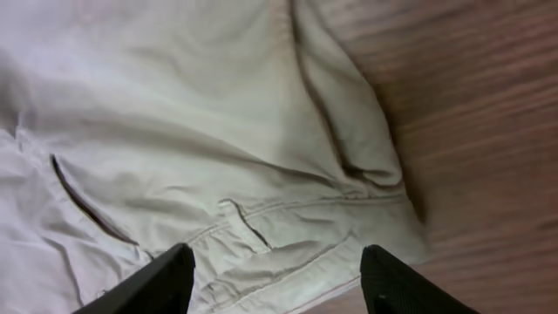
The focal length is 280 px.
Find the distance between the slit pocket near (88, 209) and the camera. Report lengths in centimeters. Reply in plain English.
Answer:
The range from the camera to the slit pocket near (88, 209) is 24.7 centimeters.
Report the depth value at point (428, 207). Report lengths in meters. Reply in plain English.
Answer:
The z-distance from the camera to point (428, 207) is 0.185 meters.
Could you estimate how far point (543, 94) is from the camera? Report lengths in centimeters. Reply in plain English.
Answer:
The camera is separated from point (543, 94) by 14.8 centimeters.
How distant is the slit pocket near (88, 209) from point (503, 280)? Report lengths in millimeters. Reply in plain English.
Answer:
The distance separating point (503, 280) and the slit pocket near (88, 209) is roughly 328 millimeters.
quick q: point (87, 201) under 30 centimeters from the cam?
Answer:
Yep.
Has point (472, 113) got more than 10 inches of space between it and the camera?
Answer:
Nope.
